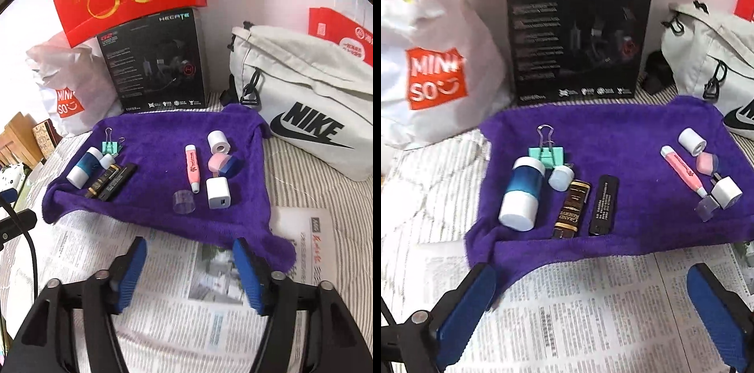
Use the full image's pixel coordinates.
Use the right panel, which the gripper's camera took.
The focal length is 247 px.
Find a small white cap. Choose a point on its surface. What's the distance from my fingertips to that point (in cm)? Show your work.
Where the fingertips would meet: at (590, 260), depth: about 13.1 cm
Small white cap: at (561, 177), depth: about 27.0 cm
Ahead = object depth - fingertip depth = 27.0 - 13.1 = 13.9 cm
Right of the fingertips: about -3.3 cm
Down from the fingertips: about -5.5 cm
Total distance = sqrt(ahead^2 + right^2 + down^2) = sqrt(13.9^2 + (-3.3)^2 + (-5.5)^2) = 15.3 cm
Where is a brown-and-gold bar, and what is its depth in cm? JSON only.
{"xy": [572, 209], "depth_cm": 25.6}
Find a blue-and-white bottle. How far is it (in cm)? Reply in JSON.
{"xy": [522, 194], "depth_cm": 23.5}
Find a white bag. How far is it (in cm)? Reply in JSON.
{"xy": [428, 66], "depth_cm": 22.1}
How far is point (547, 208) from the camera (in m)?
0.266
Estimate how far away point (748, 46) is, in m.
0.281
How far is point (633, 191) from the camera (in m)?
0.286
